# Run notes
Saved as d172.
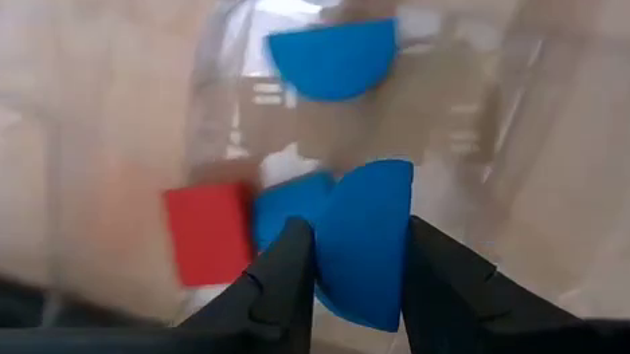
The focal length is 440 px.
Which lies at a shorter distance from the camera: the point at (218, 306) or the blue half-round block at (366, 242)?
point at (218, 306)
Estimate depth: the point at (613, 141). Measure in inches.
6.3
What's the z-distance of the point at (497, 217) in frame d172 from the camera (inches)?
6.8
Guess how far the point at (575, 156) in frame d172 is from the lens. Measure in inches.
6.4
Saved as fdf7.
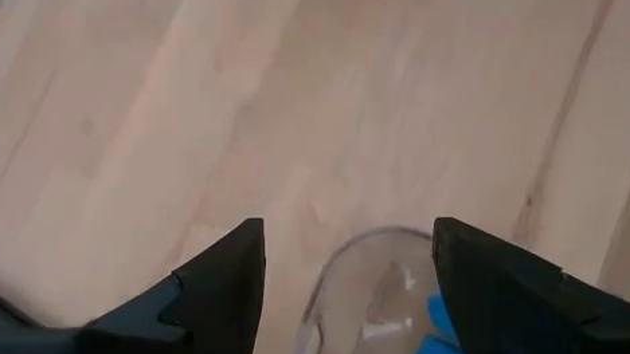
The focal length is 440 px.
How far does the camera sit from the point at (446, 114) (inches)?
10.8
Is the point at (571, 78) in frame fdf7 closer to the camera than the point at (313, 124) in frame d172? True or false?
false
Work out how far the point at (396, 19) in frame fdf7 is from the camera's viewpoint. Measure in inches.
11.5
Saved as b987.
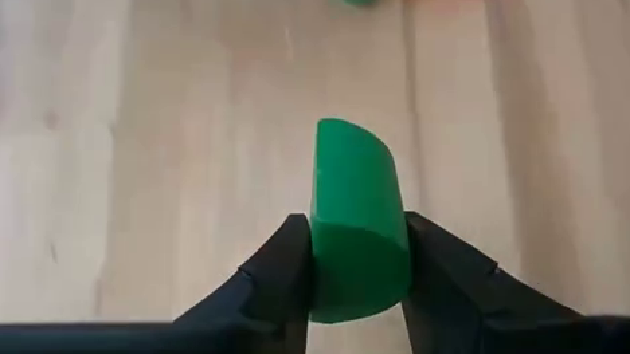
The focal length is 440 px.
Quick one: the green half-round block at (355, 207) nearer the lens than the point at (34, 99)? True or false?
true
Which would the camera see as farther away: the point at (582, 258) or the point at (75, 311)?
point at (75, 311)
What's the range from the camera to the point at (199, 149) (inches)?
10.5
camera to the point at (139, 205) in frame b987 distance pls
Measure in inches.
10.4
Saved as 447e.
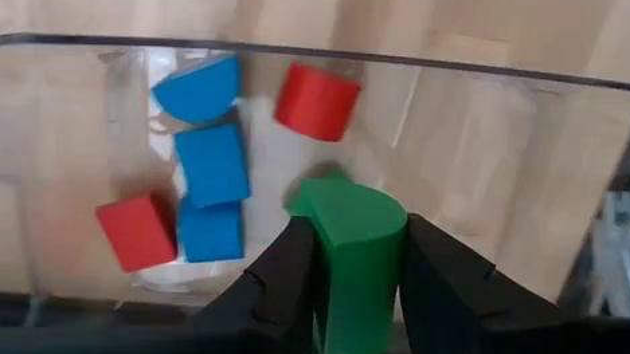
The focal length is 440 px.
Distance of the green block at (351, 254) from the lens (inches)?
3.3
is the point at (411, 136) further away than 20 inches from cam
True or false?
false
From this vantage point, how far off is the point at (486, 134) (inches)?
9.6
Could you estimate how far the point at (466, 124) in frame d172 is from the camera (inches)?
6.4
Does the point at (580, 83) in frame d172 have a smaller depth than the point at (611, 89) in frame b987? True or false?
true
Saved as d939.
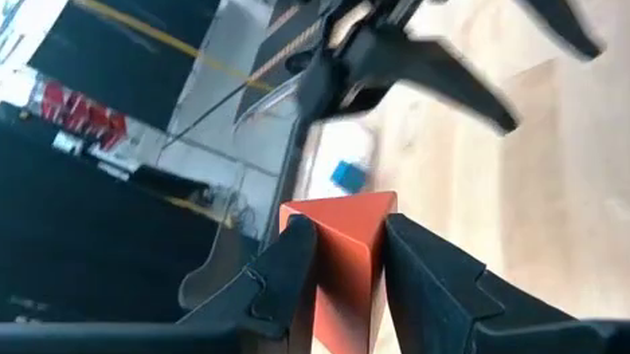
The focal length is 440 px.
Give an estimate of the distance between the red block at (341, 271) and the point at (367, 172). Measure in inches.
15.5
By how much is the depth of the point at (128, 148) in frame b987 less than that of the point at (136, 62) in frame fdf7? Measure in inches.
2.4
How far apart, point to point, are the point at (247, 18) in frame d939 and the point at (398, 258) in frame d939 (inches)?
204.2
